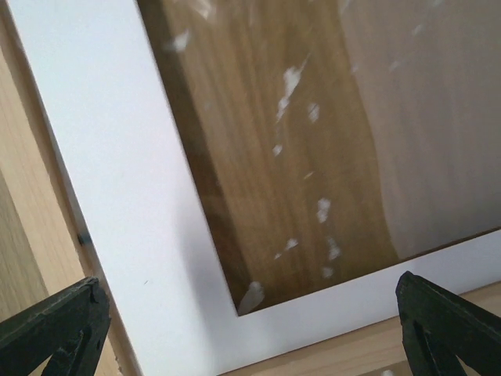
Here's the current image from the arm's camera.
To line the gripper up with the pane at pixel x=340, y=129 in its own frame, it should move 4.5 cm right and 2.9 cm up.
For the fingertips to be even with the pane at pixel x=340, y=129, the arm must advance 8.4 cm.
